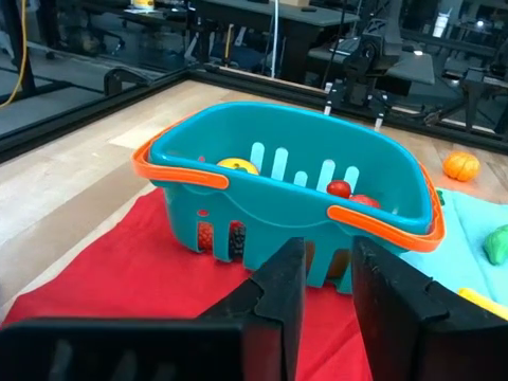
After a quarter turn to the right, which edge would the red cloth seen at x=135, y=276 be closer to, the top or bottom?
top
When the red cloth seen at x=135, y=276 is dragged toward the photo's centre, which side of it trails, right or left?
left
